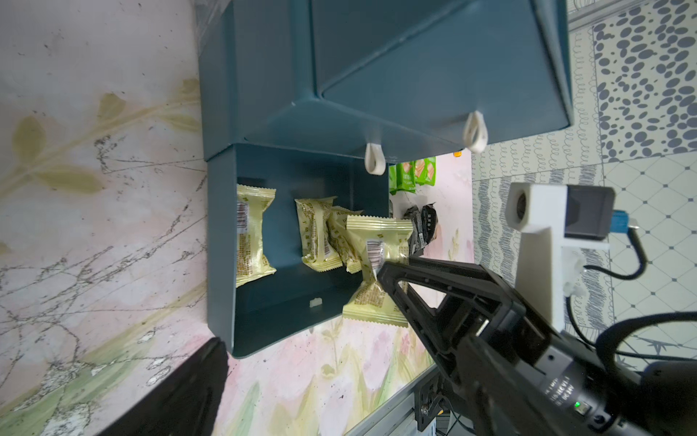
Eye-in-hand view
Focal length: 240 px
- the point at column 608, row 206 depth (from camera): 0.15 meters
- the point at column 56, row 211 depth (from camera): 0.15 meters
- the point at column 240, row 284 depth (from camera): 0.21 meters
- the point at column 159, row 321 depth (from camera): 0.18 meters
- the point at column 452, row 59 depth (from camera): 0.08 meters
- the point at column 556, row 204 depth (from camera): 0.15 meters
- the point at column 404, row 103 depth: 0.11 meters
